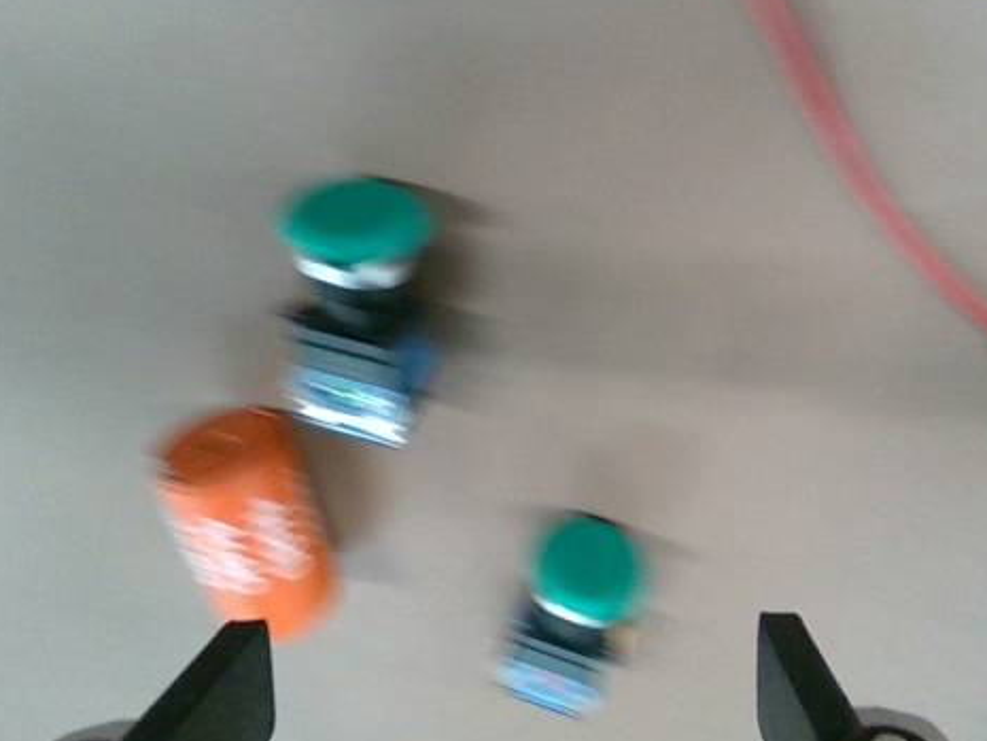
Gripper fingertips — closer to the orange cylinder at (236, 495) or the green-capped button at (340, 219)?
green-capped button
